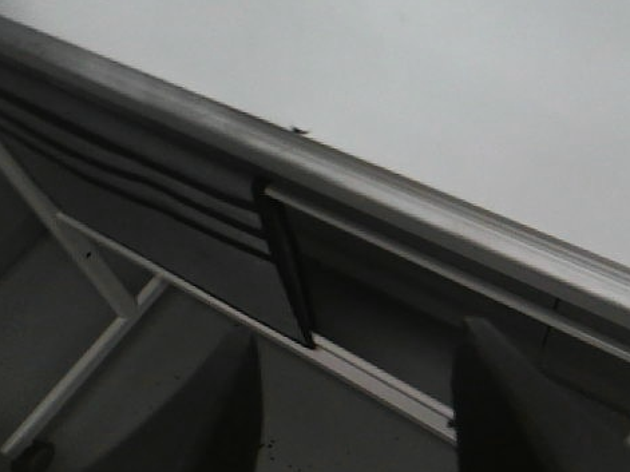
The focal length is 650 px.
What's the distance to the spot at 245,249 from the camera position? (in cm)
Its depth is about 59.3 cm.
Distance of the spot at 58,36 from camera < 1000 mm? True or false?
true
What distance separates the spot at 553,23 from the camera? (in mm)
264 mm or so.
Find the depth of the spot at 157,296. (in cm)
That's 124.3 cm.
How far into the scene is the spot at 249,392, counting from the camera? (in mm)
104 mm, roughly.
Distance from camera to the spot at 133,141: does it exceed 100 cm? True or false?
false
